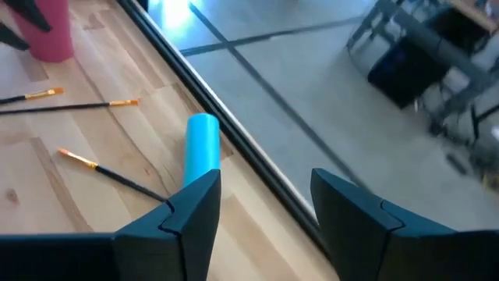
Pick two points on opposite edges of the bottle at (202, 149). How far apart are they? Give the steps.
Real size ≈ 5.1 cm
Edge pixels: (184, 149), (221, 150)
Size in pixels = sqrt((221 - 184)^2 + (150 - 149)^2) = 37 px
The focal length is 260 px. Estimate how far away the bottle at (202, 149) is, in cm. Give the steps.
Depth = focal length * real size / size in pixels = 260 * 5.1 / 37 = 35.8 cm
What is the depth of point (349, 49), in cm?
265.8
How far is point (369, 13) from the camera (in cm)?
241.8
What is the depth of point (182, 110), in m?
0.430
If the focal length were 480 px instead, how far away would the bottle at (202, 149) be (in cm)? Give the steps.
Depth = focal length * real size / size in pixels = 480 * 5.1 / 37 = 66.2 cm
